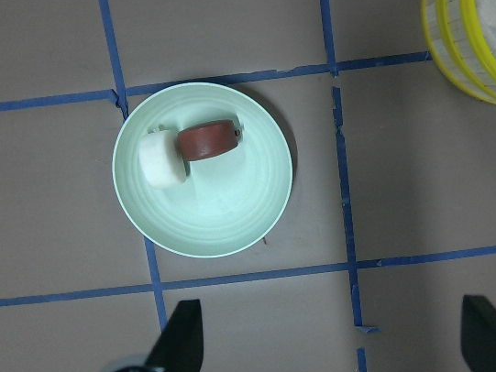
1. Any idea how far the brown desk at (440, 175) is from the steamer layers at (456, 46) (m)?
Around 0.166 m.
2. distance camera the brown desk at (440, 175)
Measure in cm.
I'd estimate 50.0 cm.
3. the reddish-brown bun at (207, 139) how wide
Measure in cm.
roughly 3.5 cm
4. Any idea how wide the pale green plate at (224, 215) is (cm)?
Around 20.1 cm, I'd say.
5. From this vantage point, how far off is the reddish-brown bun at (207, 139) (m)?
It's roughly 0.448 m from the lens.
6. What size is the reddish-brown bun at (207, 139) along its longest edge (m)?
Roughly 0.066 m.
